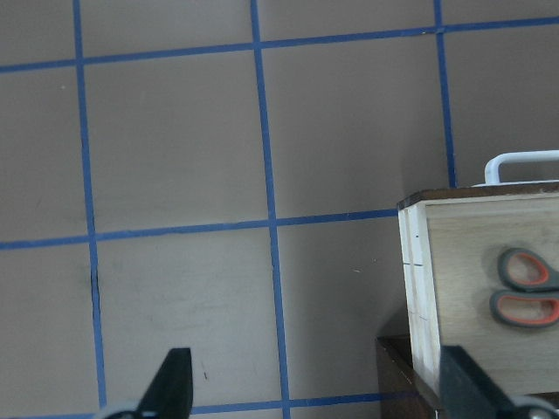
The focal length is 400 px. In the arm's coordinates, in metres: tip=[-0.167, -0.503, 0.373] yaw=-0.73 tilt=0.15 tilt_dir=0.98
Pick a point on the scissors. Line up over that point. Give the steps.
Scissors: at (530, 305)
Where the gripper would land: (297, 265)
Gap right in the picture ≈ 0.233 m
Gap up in the picture ≈ -0.032 m
Picture right, in the arm's axes = (cos(yaw), sin(yaw)) = (cos(-0.73), sin(-0.73)) = (0.745, -0.667)
Picture up, in the arm's axes = (-sin(yaw), cos(yaw)) = (0.667, 0.745)
Move = gap right × picture right + gap up × picture up = 0.233 × (0.745, -0.667) + (-0.032) × (0.667, 0.745) = (0.152, -0.179) m
New position = tip + move = (-0.167, -0.503) + (0.152, -0.179) = (-0.015, -0.682) m
Distance to move = √(0.152² + (-0.179)²) = 0.235 m
Lined up already (within 0.02 m)? 0.235 ≥ 0.02, so no
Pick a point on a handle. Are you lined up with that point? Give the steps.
Handle: at (505, 157)
Where the gripper would land: (297, 265)
Gap right in the picture ≈ 0.200 m
Gap up in the picture ≈ 0.116 m
Picture right, in the arm's axes = (cos(yaw), sin(yaw)) = (cos(-0.73), sin(-0.73)) = (0.745, -0.667)
Picture up, in the arm's axes = (-sin(yaw), cos(yaw)) = (0.667, 0.745)
Move = gap right × picture right + gap up × picture up = 0.200 × (0.745, -0.667) + 0.116 × (0.667, 0.745) = (0.226, -0.047) m
New position = tip + move = (-0.167, -0.503) + (0.226, -0.047) = (0.059, -0.550) m
Distance to move = √(0.226² + (-0.047)²) = 0.231 m
Lined up (within 0.02 m)? 0.231 ≥ 0.02, so no
